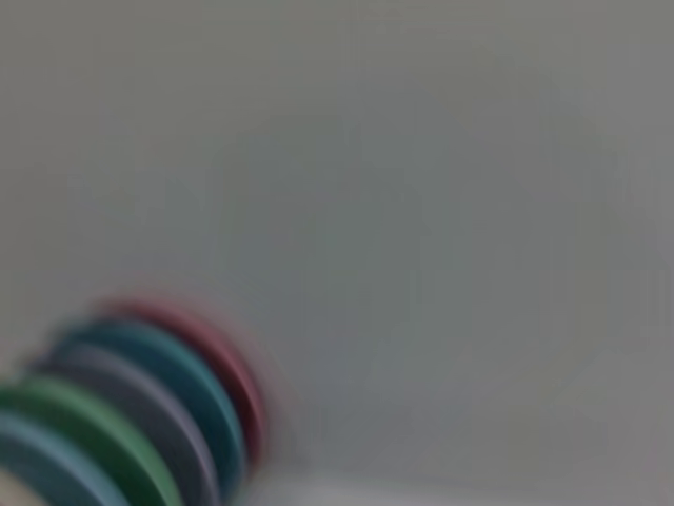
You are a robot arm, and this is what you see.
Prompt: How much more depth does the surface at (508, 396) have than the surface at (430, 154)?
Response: 57 millimeters

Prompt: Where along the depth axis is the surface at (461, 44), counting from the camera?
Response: 313 millimeters

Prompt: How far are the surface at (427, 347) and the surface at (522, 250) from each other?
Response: 90 millimeters

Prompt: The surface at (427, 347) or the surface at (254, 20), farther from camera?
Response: the surface at (427, 347)

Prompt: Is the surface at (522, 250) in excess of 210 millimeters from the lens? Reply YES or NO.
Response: YES

